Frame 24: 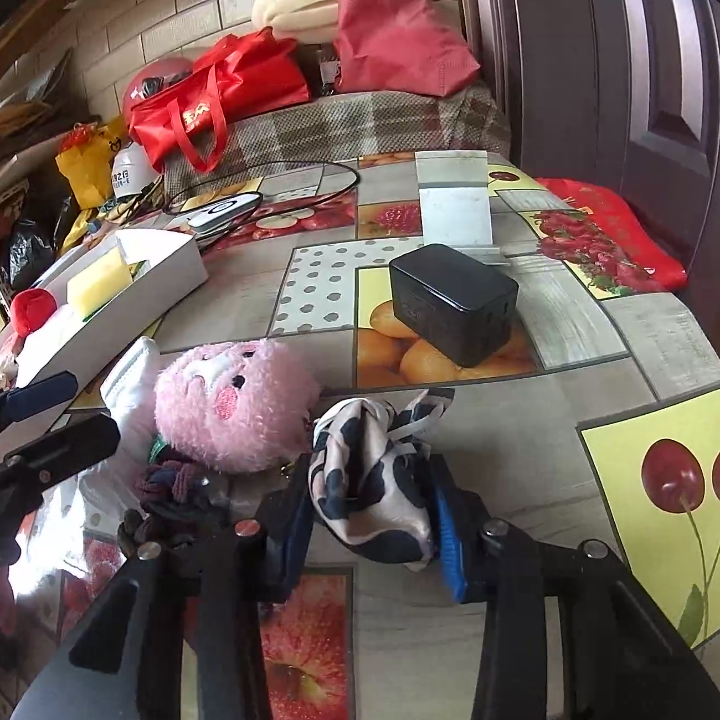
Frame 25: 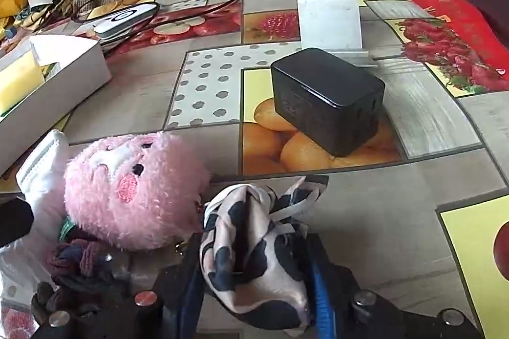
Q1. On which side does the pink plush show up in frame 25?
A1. Left.

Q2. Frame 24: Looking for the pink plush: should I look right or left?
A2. Left.

